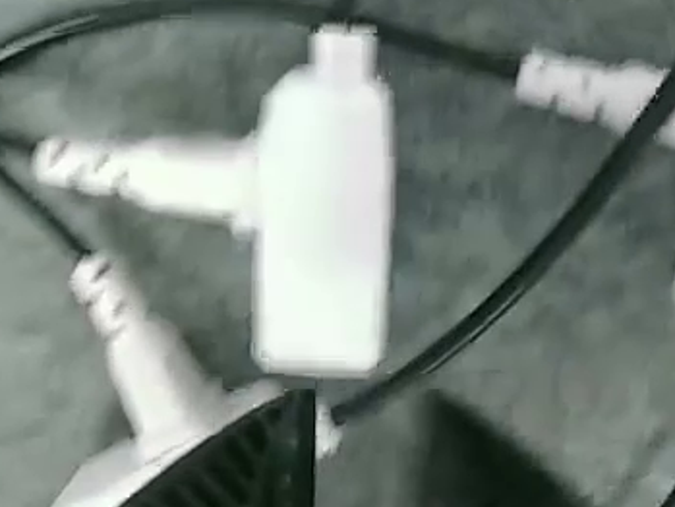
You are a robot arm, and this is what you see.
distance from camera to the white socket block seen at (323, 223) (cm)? 13.5 centimetres or so.
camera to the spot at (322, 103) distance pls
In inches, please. Close to 5.0 inches.
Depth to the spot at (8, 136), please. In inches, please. About 6.7 inches from the camera.
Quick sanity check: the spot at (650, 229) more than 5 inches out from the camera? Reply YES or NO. YES
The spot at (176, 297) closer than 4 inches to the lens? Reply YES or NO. NO
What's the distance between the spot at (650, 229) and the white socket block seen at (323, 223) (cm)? Just about 7.2 centimetres.
